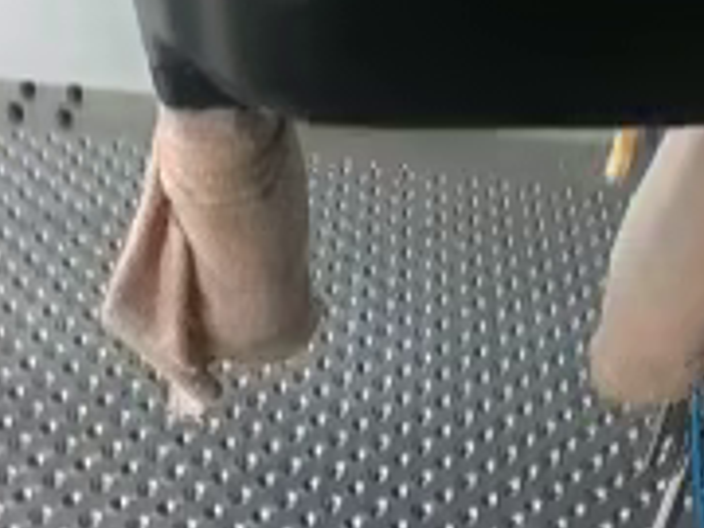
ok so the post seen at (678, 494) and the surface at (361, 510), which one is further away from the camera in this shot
surface at (361, 510)

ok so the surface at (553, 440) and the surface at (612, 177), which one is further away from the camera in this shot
surface at (612, 177)

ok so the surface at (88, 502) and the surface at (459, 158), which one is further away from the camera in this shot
surface at (459, 158)

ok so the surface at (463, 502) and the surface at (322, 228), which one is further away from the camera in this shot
surface at (322, 228)

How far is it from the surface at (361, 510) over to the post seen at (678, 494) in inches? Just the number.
6.1

